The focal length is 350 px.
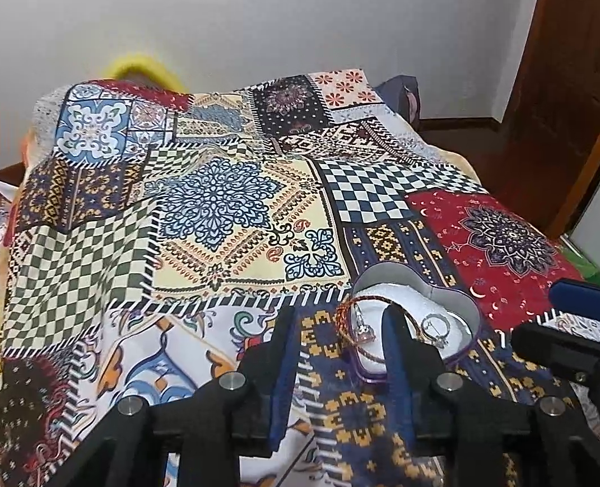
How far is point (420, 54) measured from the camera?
1.45 meters

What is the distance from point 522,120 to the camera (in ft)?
5.46

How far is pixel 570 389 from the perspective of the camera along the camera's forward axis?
18.5 centimetres

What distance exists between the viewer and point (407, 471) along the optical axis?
173 mm

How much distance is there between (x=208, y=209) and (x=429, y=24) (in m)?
1.60

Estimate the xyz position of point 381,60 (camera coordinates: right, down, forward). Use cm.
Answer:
(36.5, -85.9, 142.4)

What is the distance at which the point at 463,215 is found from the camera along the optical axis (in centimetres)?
34.1

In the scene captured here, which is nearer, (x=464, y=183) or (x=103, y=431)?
(x=103, y=431)

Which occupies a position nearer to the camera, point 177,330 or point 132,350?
point 132,350

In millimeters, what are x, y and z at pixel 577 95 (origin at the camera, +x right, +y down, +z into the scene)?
(1429, -777, 1242)

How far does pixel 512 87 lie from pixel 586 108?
0.56m

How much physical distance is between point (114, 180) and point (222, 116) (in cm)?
30.0

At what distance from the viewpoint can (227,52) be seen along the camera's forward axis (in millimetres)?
1194

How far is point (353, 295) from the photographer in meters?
0.24

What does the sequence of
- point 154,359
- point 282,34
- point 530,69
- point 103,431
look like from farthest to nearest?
point 530,69
point 282,34
point 154,359
point 103,431

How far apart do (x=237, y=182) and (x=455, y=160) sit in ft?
1.32

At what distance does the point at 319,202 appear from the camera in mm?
343

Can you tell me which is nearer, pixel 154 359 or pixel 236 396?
pixel 236 396

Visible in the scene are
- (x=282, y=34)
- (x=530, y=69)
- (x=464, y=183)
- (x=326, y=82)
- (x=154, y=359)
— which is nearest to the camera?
(x=154, y=359)

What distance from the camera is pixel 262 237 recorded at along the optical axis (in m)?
0.31

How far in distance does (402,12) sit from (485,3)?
1.843 feet

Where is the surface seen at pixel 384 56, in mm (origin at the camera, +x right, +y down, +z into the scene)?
(377, -878, 1414)

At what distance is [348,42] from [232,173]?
1.27 metres
